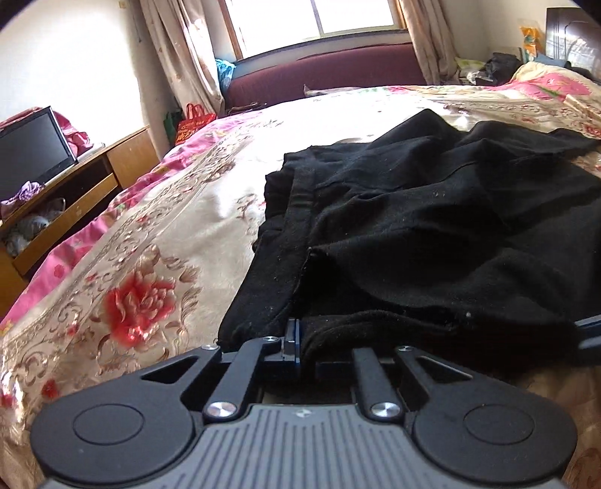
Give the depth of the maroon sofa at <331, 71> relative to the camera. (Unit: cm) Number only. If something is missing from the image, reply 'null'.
179.0

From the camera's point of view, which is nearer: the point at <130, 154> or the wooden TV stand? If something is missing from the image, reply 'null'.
wooden TV stand

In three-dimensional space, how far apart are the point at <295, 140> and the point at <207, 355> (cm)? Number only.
46.5

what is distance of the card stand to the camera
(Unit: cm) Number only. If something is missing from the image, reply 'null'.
null

